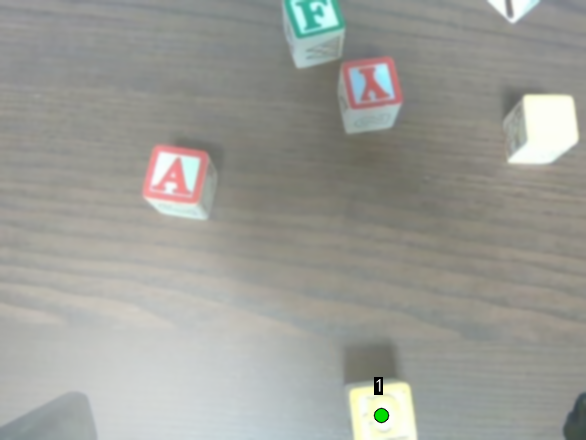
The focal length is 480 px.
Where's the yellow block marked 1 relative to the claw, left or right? My answer: right.
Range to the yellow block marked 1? The camera is 23.1 cm from the yellow block marked 1.
